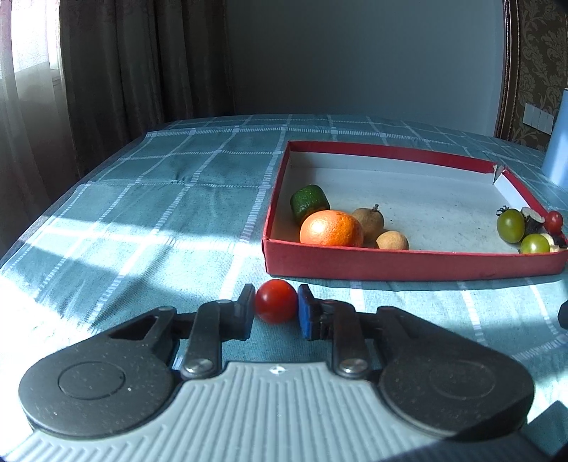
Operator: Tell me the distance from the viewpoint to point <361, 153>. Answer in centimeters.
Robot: Point <361, 153> sits about 30.7 cm away.
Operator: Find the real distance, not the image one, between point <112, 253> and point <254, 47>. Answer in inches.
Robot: About 46.0 in, straight-line.
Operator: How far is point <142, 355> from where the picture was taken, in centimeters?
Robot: Looks like 6.0 cm.
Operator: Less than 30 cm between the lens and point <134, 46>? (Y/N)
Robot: N
